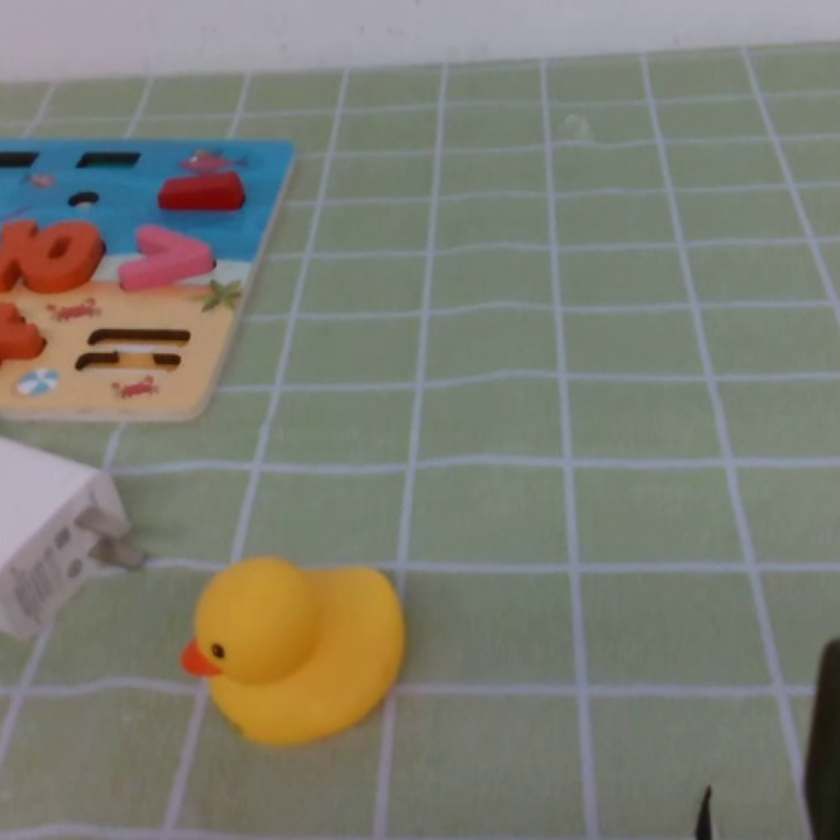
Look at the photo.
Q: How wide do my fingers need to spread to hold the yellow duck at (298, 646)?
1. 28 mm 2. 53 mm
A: 2
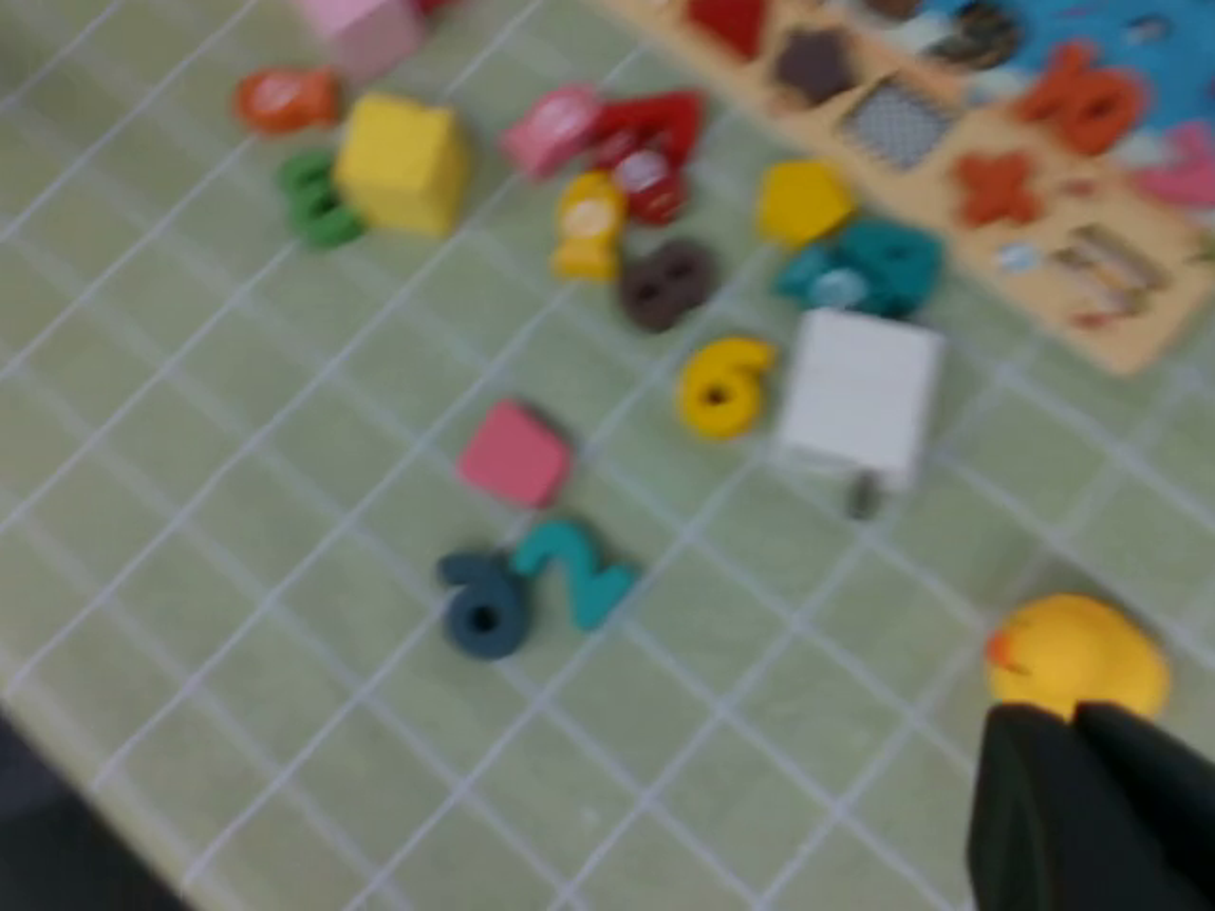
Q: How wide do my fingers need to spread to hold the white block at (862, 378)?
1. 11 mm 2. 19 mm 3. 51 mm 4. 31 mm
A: 3
